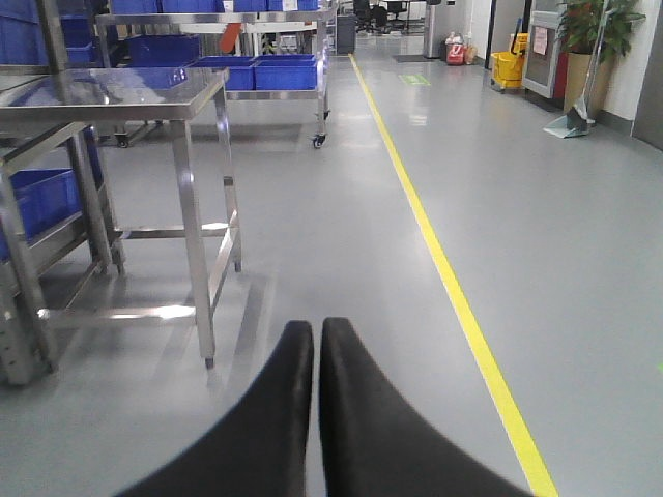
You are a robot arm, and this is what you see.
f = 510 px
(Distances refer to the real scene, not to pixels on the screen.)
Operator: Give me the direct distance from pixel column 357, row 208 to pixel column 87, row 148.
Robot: 124.9 cm
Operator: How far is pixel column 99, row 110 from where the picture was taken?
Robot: 115.3 cm
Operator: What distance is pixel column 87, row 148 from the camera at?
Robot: 179.6 cm
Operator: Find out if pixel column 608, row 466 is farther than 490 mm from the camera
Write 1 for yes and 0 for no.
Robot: 1
